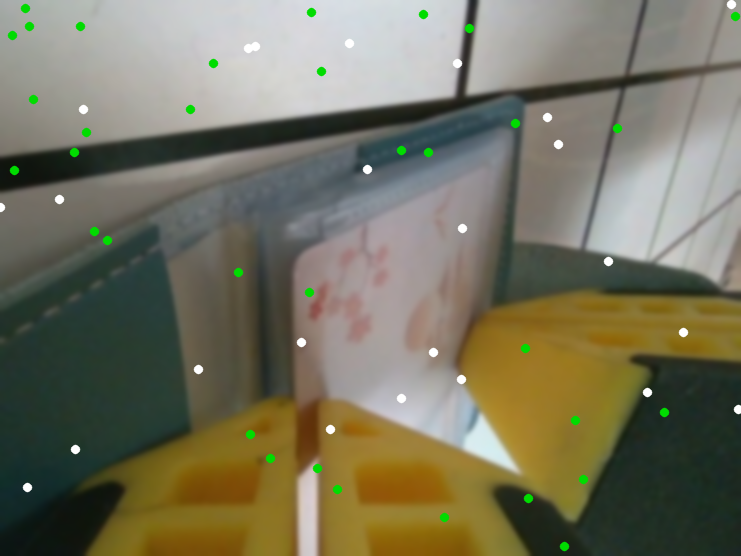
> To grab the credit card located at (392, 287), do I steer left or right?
Right
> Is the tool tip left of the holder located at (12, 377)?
No
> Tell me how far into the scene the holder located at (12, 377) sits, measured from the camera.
58 mm
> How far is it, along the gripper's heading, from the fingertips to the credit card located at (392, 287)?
16 mm
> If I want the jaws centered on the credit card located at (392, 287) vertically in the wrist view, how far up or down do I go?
Up 18 mm
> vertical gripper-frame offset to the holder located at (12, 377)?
Up 32 mm
